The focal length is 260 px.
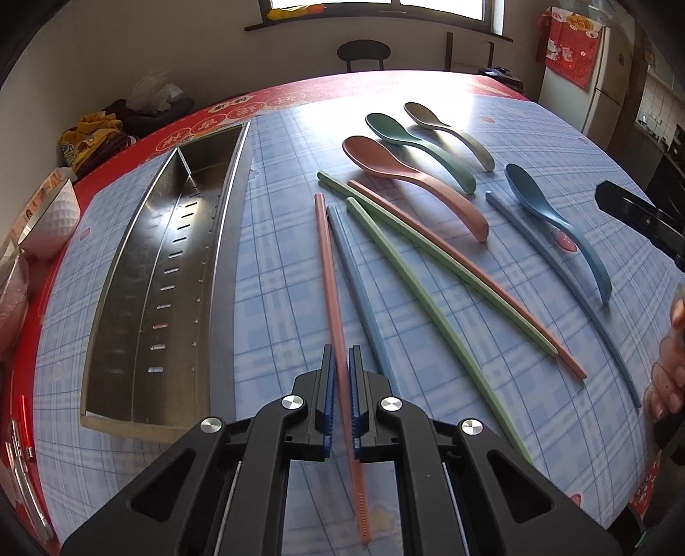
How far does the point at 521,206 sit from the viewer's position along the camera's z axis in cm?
18.6

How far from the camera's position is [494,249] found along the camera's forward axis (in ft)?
0.534

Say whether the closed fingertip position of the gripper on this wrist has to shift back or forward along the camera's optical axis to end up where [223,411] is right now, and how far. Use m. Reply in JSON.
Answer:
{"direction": "back", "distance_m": 0.030}

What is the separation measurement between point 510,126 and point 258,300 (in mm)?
421

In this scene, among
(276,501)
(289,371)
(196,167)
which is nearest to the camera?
(276,501)

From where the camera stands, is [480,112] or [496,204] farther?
[480,112]

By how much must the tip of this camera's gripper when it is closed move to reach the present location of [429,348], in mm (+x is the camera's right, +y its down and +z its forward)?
(47, -1, 1)

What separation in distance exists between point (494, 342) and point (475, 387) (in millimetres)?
29

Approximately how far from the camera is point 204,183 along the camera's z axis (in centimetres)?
23.8

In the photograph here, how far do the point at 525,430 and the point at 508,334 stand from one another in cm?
5.8

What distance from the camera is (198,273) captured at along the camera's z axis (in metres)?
0.172

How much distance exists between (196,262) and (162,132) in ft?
1.567

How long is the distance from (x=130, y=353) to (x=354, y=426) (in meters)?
0.158

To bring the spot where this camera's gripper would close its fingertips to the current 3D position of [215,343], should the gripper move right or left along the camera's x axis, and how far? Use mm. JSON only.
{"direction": "left", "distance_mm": 57}

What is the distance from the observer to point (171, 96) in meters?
0.650

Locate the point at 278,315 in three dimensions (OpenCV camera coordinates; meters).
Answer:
(-0.036, 0.018, 0.149)

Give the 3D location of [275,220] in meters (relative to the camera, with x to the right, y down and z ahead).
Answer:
(-0.050, -0.049, 0.193)

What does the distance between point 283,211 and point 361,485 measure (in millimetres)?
189

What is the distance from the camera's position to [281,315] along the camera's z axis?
0.149m

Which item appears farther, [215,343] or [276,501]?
[215,343]

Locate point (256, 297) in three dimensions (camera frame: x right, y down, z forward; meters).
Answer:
(-0.052, 0.008, 0.157)

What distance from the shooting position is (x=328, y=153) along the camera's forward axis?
24.4 cm

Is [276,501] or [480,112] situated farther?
[480,112]

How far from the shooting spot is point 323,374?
0.098m

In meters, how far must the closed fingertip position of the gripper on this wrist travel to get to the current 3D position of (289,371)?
0.028

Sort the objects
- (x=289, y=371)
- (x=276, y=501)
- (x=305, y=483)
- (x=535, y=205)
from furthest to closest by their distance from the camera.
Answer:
(x=535, y=205) > (x=289, y=371) > (x=305, y=483) > (x=276, y=501)

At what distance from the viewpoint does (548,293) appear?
0.459 feet
